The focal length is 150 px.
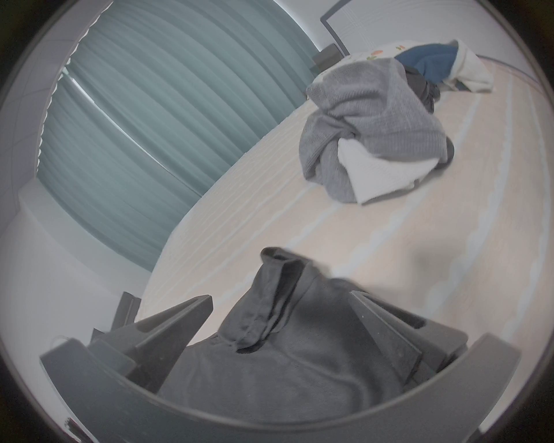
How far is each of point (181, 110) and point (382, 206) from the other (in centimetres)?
148.9

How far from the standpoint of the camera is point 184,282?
380mm

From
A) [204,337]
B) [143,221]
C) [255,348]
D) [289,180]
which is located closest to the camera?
[255,348]

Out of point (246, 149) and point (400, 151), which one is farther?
point (246, 149)

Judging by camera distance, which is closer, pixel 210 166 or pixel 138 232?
pixel 210 166

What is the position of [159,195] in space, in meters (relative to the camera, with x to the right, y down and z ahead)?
(-1.233, -0.271, 1.315)

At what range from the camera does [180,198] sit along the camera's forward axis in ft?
4.552

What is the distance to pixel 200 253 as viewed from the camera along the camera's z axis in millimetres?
422

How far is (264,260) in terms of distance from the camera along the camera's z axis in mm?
167

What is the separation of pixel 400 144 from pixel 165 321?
206mm

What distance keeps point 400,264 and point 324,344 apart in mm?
94

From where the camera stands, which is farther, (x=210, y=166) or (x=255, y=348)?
(x=210, y=166)

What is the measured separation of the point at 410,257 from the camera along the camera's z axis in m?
0.102

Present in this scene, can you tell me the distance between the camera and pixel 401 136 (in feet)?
0.315

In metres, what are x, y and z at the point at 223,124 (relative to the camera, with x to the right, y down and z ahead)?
(-0.444, -0.814, 1.080)

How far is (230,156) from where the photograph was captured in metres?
1.248

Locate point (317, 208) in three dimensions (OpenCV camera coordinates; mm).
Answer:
(60, -20, 214)

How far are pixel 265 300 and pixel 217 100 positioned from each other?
141.6 cm

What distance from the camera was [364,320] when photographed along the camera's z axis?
0.068 m

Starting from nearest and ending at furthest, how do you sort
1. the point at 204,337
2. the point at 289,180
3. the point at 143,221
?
the point at 204,337 → the point at 289,180 → the point at 143,221

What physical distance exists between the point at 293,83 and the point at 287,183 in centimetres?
133.9

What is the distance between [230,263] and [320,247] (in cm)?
18.5

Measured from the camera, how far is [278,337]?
115 millimetres
